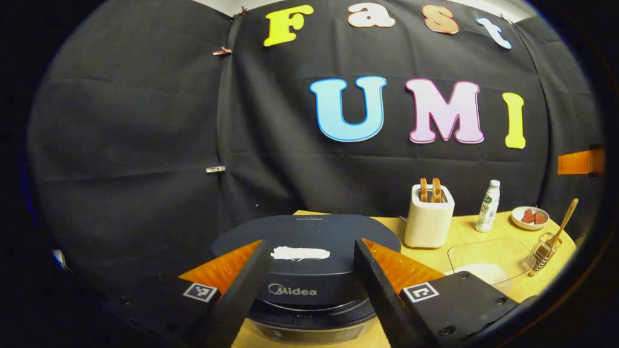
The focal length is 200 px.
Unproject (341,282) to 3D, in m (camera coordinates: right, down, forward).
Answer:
(0.021, 0.084, 0.110)

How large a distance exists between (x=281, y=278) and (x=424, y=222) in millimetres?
492

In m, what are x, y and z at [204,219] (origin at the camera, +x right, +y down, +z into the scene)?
(-0.517, 0.264, 0.833)

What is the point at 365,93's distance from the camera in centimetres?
73.2

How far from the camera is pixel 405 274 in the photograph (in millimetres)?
80

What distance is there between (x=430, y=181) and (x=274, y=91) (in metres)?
0.854

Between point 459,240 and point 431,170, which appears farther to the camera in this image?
point 431,170

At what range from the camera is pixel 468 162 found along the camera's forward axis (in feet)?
2.047

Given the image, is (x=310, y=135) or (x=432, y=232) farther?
(x=310, y=135)

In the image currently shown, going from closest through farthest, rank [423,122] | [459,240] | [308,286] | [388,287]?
[388,287] < [308,286] < [459,240] < [423,122]

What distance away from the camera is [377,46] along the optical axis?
0.657m

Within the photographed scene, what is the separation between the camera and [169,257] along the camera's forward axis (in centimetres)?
61.7

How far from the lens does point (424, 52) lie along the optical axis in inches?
23.01

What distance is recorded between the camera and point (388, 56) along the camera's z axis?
0.656 meters

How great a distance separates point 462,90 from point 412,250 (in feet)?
2.498

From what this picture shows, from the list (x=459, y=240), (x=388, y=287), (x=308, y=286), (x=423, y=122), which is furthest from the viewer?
(x=423, y=122)

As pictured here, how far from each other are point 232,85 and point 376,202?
0.972m

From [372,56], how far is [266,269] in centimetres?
92.3

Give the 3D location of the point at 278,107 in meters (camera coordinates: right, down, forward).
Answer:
(-0.145, -0.351, 0.840)

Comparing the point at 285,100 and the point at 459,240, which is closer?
the point at 459,240

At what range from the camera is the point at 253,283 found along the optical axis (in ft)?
0.293

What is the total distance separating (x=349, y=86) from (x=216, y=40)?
830 mm

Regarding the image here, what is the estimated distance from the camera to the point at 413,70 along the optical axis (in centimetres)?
63.4
